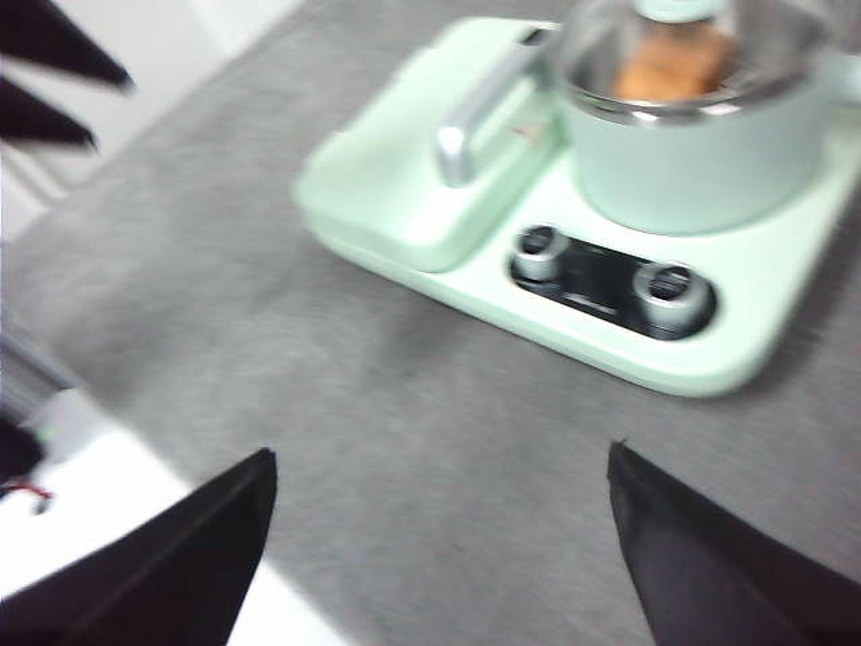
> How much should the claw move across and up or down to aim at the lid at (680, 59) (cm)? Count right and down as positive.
13.4, -8.5
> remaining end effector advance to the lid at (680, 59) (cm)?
26.8
